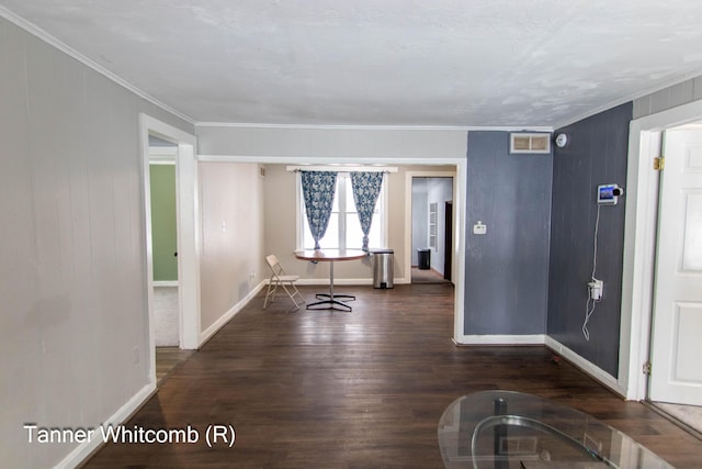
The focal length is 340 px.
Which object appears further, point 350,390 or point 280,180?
point 280,180

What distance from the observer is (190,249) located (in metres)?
3.45

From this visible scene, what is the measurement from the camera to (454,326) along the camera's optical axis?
390cm

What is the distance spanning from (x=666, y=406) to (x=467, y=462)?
209 cm

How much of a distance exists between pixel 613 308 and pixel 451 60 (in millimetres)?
2375

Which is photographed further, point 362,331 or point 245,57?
point 362,331

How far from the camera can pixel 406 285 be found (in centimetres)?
669

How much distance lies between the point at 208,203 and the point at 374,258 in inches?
134

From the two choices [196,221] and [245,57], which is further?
[196,221]

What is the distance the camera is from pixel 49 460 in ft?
5.63

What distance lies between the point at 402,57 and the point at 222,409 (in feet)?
8.71

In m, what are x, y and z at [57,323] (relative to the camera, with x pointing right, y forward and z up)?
(-1.53, 1.77, -0.46)

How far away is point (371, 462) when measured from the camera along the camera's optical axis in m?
1.95

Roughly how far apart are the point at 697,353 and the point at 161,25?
158 inches

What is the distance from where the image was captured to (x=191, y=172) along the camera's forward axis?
11.2 feet

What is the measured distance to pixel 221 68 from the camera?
213 centimetres

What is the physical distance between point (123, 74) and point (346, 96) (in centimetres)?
150

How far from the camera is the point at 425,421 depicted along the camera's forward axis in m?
2.33

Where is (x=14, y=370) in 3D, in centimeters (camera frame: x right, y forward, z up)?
(-152, 153, -62)

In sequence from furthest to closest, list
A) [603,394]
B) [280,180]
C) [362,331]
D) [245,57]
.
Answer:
1. [280,180]
2. [362,331]
3. [603,394]
4. [245,57]

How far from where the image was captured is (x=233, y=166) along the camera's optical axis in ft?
15.0

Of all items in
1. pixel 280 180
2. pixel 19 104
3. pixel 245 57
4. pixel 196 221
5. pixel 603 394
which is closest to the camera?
pixel 19 104

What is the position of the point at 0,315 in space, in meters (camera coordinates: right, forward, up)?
(-1.52, 1.47, -0.35)
